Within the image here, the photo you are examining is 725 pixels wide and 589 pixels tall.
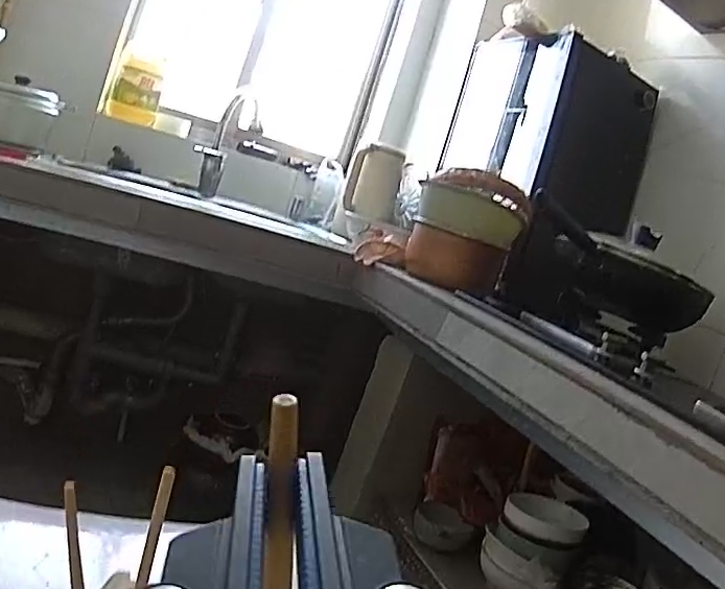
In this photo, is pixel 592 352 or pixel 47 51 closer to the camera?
pixel 592 352

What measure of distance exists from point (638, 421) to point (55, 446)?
148.6 cm

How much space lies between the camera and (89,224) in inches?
44.69

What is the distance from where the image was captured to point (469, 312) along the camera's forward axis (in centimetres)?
94.9

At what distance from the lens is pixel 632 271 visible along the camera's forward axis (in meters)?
0.92

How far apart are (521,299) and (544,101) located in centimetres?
43.3

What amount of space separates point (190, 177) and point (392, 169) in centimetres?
53.3

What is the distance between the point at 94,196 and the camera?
110.2 centimetres

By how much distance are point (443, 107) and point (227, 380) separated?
0.95 m

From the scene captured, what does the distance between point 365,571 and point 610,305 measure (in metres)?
0.97

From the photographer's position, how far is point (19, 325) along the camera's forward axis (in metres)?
1.52

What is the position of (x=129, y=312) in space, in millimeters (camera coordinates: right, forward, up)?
(-563, 1487, -42)

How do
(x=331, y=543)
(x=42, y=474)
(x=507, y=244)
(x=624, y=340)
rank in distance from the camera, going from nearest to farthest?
(x=331, y=543) → (x=624, y=340) → (x=507, y=244) → (x=42, y=474)

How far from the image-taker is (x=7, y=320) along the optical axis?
1.51 m

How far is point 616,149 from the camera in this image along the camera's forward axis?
136.6 centimetres

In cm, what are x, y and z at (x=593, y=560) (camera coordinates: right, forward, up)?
(40.5, 97.6, -43.8)

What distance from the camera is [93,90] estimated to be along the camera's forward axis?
60.33 inches

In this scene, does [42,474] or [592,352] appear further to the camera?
[42,474]

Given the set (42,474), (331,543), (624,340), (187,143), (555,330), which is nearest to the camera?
(331,543)

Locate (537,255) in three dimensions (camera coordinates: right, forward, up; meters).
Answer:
(0.344, 1.230, 0.078)

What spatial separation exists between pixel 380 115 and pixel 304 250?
77.9 centimetres

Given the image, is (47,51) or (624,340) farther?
(47,51)

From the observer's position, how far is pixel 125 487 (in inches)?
59.65
